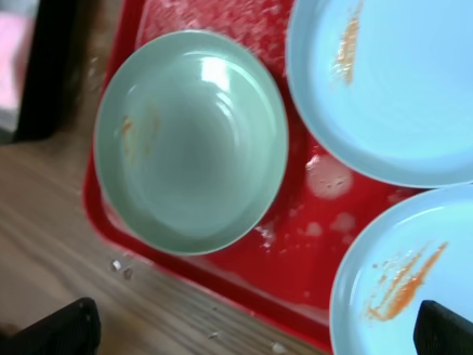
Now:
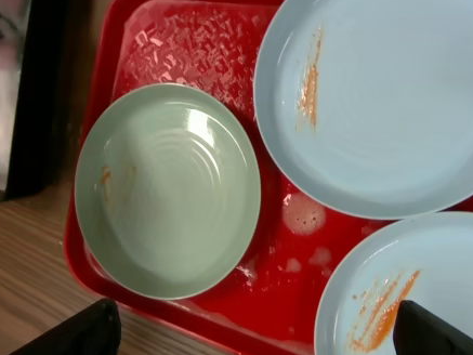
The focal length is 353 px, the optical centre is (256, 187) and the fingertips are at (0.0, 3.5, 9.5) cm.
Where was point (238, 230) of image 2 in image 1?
[258, 190]
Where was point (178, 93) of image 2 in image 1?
[206, 42]
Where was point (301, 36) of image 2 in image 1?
out of view
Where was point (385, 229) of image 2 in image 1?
[413, 199]
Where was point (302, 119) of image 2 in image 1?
[336, 76]
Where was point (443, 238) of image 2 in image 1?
out of view
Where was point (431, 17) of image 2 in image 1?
out of view
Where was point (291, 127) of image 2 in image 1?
[324, 84]
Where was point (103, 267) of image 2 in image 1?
[121, 219]
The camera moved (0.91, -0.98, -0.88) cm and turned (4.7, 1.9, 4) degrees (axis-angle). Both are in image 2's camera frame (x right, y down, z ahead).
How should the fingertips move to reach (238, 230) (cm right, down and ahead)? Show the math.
Same point in image 1: (258, 190)
Lens distortion: small
With the camera's turn undone = (258, 190) rotated by (-4.7, -1.9, -4) degrees = (247, 219)
Shift in y = 219 - 230 = -11 px
Pixels from centre = 219 - 187 = 32 px
Depth = (focal length * move down - pixels from centre * move ahead) / shift = (353 * (-0.98) - 32 * (-0.88)) / (-11) = (-345.94 - (-28.16)) / (-11) = -317.78 / (-11) = 28.9 cm
Right of the camera = (x - centre x) * depth / focal length = (238 - 256) * 28.9 / 353 = -1.5 cm
Down from the camera = (y - centre y) * depth / focal length = (230 - 187) * 28.9 / 353 = 3.5 cm
From the fingertips = (right, down, depth) - fingertips = (-1.5, 3.5, 28.9) - (0.0, 3.5, 9.5) = (-1.5, 0.0, 19.4) cm
Would the fingertips close on that exact spot? no
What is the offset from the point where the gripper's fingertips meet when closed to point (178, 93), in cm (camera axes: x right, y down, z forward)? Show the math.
Same point in image 1: (206, 42)
Lens distortion: small
With the camera's turn undone = (206, 42) rotated by (-4.7, -1.9, -4) degrees = (187, 78)
Shift in y = 78 - 93 = -15 px
Pixels from centre = 78 - 187 = -109 px
Depth = (focal length * move down - pixels from centre * move ahead) / shift = (353 * (-0.98) - (-109) * (-0.88)) / (-15) = (-345.94 - 95.92) / (-15) = -441.86 / (-15) = 29.5 cm
Right of the camera = (x - centre x) * depth / focal length = (178 - 256) * 29.5 / 353 = -6.5 cm
Down from the camera = (y - centre y) * depth / focal length = (93 - 187) * 29.5 / 353 = -7.9 cm
From the fingertips = (right, down, depth) - fingertips = (-6.5, -7.9, 29.5) - (0.0, 3.5, 9.5) = (-6.5, -11.4, 20.0) cm
Would the fingertips close on that exact spot? no
